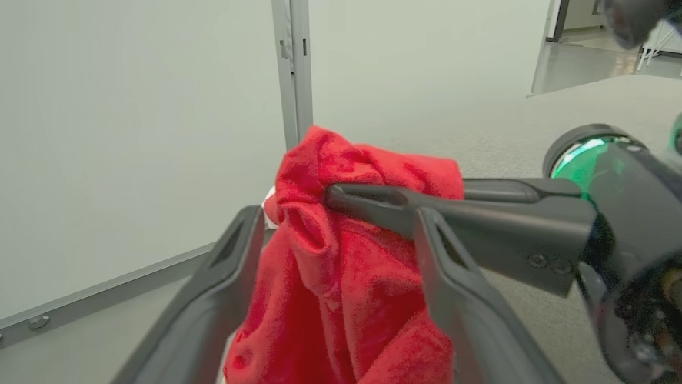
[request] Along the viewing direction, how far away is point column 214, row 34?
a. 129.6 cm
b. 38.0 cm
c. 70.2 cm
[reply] c. 70.2 cm
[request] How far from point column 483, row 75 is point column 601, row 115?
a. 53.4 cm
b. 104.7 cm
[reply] a. 53.4 cm
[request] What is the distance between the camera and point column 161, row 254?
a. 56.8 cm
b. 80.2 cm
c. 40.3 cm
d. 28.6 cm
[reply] b. 80.2 cm
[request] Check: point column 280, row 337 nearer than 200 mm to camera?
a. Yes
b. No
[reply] a. Yes
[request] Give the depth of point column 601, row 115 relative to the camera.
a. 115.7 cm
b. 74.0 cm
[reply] b. 74.0 cm
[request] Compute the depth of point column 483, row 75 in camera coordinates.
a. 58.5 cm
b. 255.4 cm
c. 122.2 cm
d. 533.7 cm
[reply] c. 122.2 cm
